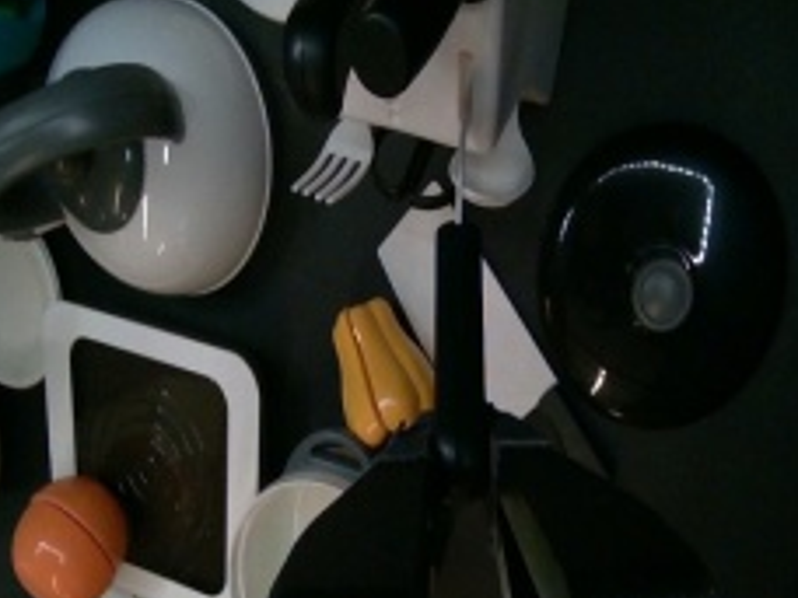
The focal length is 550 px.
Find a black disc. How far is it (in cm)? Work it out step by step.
Position in the image: (663, 257)
Edges: (540, 276), (785, 276)
Size in the image = 785 - 540 = 245 px
Physical size ~ 10.8 cm
Distance from the camera = focal length * physical size / size in the image = 550 * 10.8 / 245 = 24.2 cm
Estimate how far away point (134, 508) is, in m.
0.346
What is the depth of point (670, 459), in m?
0.284
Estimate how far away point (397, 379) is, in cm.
27.6
